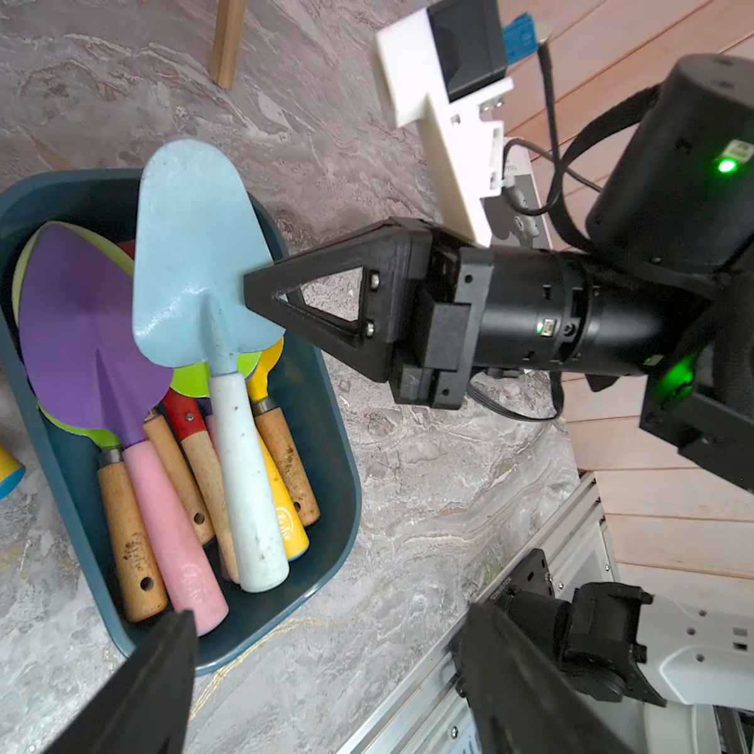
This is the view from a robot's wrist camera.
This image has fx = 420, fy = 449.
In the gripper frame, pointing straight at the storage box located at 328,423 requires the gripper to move down.
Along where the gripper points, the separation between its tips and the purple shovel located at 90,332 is 15.1 cm.
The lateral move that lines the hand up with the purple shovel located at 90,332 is 12.8 cm left.
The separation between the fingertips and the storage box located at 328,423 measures 19.4 cm.
